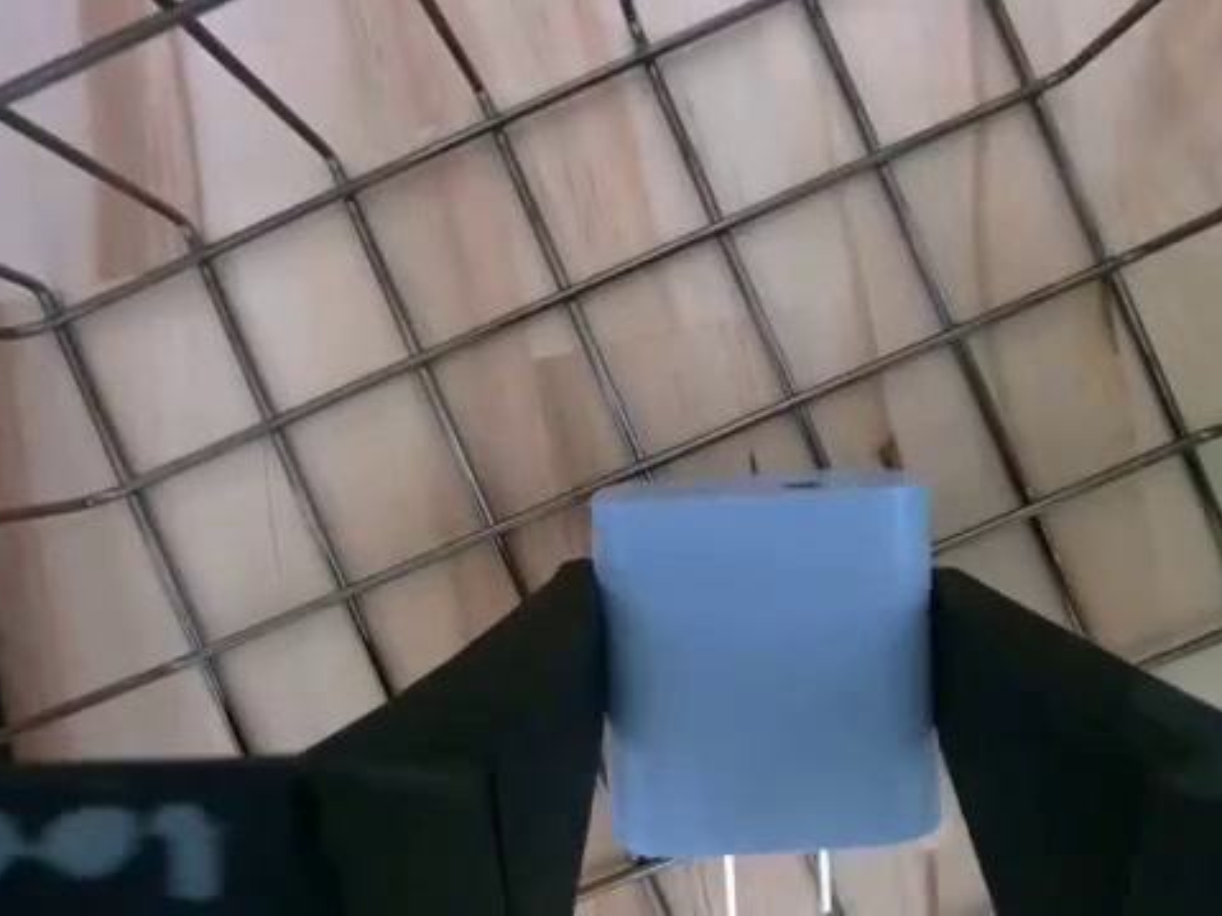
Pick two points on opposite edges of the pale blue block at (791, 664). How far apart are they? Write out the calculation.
Real span ≈ 3.7 cm
Opposite edges: (611, 674), (930, 658)
Span in the image = √((930 − 611)² + (674 − 658)²) = 319 px
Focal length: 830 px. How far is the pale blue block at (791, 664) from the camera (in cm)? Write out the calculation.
Distance = focal length × real span / span in the image = 830 × 3.7 / 319 = 9.6 cm
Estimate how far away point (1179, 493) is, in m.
0.126
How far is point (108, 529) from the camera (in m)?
0.128
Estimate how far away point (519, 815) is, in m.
0.070
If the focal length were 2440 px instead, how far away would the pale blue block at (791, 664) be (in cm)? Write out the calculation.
Distance = focal length × real span / span in the image = 2440 × 3.7 / 319 = 28.3 cm
